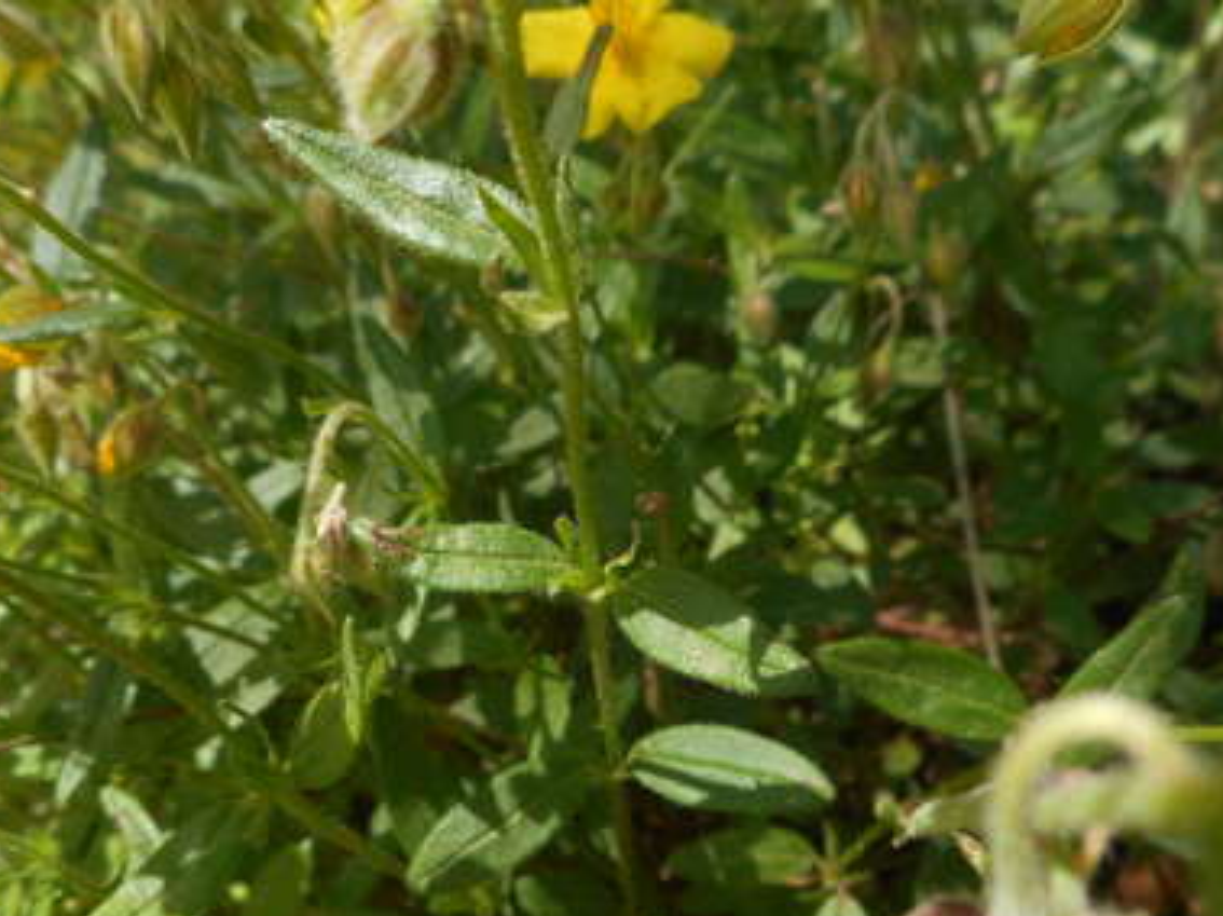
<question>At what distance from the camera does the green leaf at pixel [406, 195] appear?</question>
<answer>142 mm</answer>
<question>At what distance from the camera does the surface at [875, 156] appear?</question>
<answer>186 mm</answer>
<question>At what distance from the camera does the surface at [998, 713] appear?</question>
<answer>153 mm</answer>
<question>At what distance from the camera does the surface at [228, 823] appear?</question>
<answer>170 mm</answer>
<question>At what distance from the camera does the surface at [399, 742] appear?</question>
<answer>183 mm</answer>
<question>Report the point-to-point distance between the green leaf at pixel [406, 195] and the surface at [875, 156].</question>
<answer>59 mm</answer>
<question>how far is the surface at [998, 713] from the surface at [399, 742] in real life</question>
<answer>56 mm</answer>
